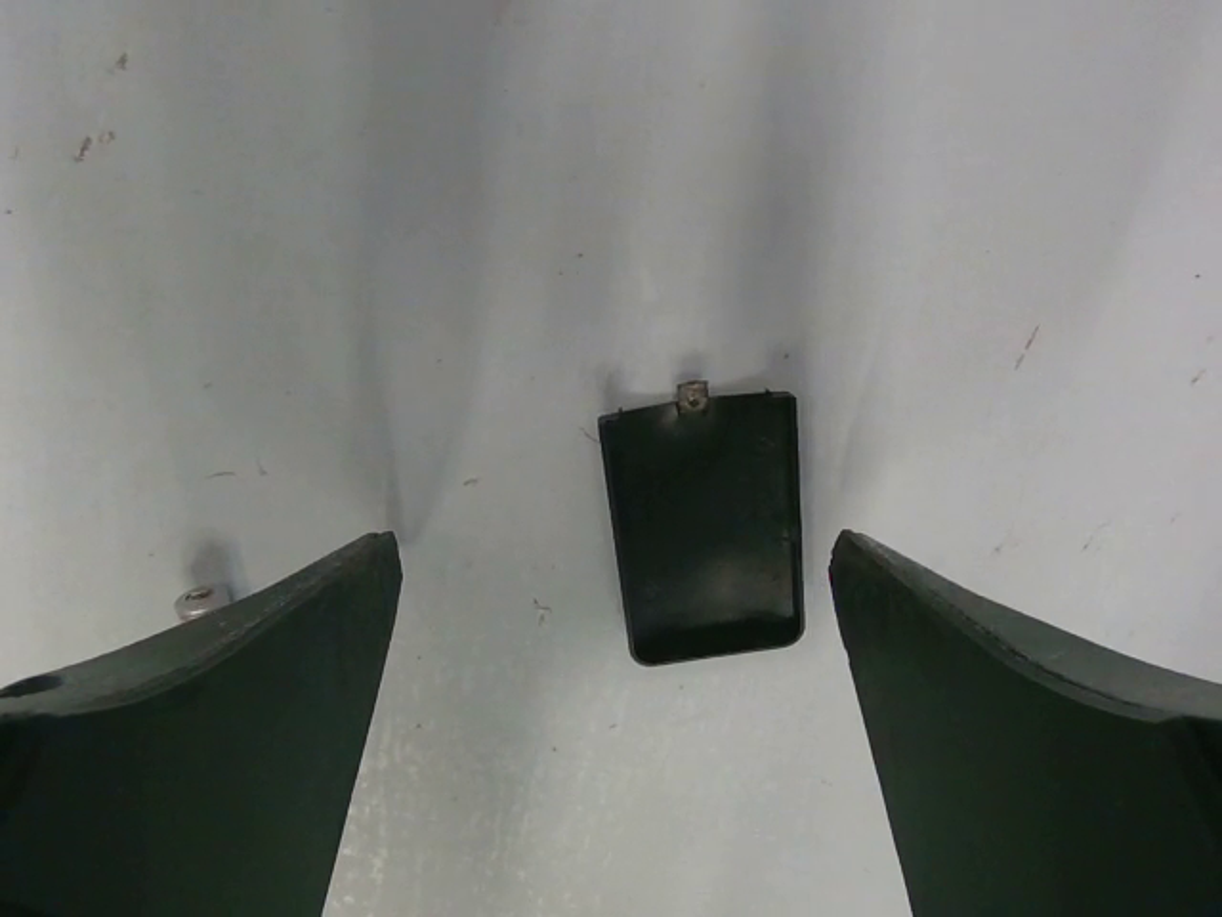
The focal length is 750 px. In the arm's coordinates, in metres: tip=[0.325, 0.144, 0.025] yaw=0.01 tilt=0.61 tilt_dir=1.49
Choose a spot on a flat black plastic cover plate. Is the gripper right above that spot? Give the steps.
Flat black plastic cover plate: at (707, 535)
Spot straight below the gripper: (611, 534)
Offset right in the image ≈ 0.020 m
Offset up in the image ≈ -0.001 m
Image right, in the arm's axes = (cos(yaw), sin(yaw)) = (cos(0.01), sin(0.01)) = (1.000, 0.010)
Image up, in the arm's axes = (-sin(yaw), cos(yaw)) = (-0.010, 1.000)
Move = offset right · image right + offset up · image up = 0.020 · (1.000, 0.010) + (-0.001) · (-0.010, 1.000) = (0.020, -0.001) m
Target = tip + move = (0.325, 0.144) + (0.020, -0.001) = (0.345, 0.143) m
Distance to move = √(0.020² + (-0.001)²) = 0.02002 m
Lined up (within 0.02 m)? 0.02002 ≥ 0.02, so no
